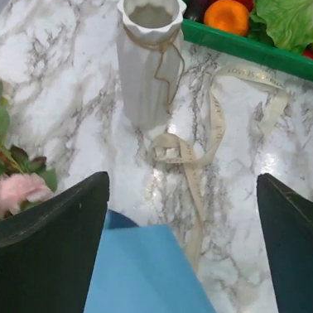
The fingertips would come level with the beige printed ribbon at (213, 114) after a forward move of 309 millimeters.
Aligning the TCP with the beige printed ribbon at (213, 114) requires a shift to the right.
